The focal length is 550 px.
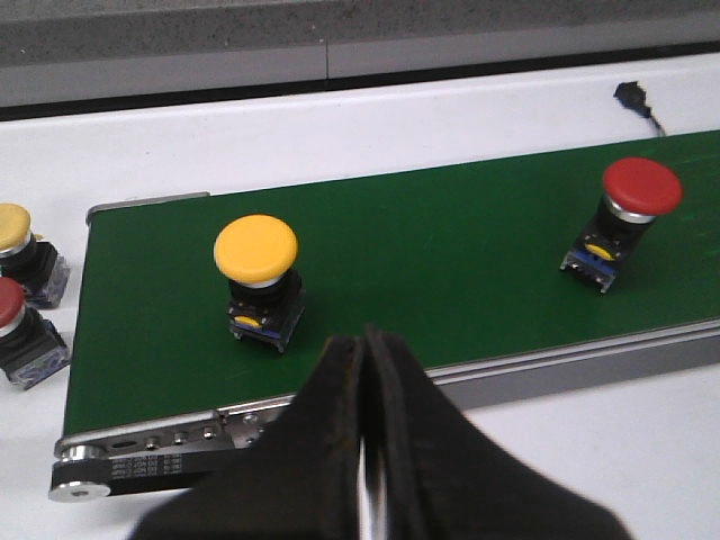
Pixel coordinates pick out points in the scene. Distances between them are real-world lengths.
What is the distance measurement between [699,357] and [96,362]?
0.368 meters

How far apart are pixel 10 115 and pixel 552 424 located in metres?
0.528

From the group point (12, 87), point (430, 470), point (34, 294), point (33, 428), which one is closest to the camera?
point (430, 470)

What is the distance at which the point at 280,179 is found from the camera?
0.474 meters

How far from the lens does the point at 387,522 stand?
71mm

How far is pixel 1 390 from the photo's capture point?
35.7cm

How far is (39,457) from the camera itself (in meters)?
0.334

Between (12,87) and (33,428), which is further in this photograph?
(12,87)

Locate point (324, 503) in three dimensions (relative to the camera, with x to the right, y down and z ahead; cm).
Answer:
(-0.4, 2.8, 6.0)

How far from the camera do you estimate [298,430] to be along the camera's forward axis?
7.8 cm

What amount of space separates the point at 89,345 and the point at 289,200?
0.147 metres

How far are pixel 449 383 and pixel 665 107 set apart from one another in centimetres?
39.3

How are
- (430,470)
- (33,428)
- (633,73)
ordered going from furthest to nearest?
(633,73) > (33,428) > (430,470)

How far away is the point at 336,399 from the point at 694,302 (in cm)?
31.1

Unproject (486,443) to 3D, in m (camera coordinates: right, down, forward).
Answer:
(0.017, 0.027, 0.075)

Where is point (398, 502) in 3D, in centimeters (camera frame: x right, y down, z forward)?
(0.5, 3.1, 6.8)

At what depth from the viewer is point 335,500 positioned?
6.2 cm

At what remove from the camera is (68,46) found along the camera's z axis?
1.516 ft

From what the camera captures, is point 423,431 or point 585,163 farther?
point 585,163

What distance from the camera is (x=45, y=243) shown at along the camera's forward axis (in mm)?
383

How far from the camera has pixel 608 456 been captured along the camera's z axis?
1.121 feet

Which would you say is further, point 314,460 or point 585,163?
point 585,163

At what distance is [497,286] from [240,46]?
31.6cm
